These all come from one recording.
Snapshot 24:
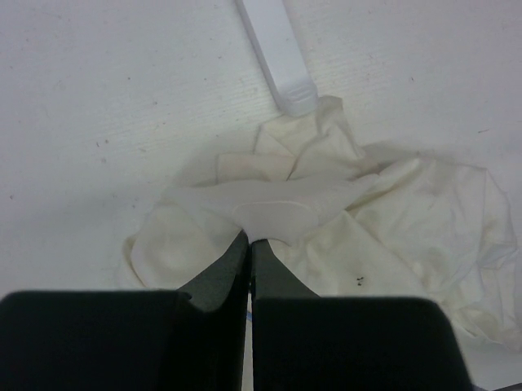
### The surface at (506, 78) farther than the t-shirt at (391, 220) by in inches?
roughly 1.5 inches

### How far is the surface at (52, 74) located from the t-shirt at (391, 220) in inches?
roughly 11.5 inches

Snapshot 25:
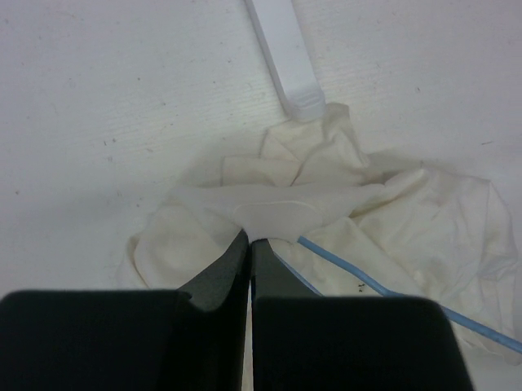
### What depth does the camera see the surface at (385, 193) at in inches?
roughly 9.4 inches

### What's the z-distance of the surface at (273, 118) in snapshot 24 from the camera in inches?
roughly 10.7 inches

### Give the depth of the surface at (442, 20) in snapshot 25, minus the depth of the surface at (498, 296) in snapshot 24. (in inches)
-1.8 inches

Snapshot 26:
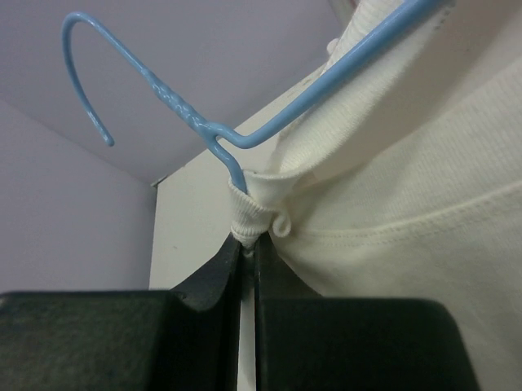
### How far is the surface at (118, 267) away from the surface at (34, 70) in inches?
roughly 15.4 inches

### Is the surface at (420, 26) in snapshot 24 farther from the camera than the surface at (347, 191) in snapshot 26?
yes

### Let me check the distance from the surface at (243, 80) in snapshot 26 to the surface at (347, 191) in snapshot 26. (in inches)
roughly 20.1 inches

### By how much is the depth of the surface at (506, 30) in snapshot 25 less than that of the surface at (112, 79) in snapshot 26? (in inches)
12.6 inches

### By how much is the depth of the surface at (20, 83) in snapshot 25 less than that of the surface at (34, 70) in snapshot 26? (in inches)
12.1 inches

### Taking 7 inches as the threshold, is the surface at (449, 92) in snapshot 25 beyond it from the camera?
yes

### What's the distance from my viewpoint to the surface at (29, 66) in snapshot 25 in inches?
roughly 10.0 inches

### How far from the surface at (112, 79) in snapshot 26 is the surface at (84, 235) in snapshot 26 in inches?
roughly 11.8 inches

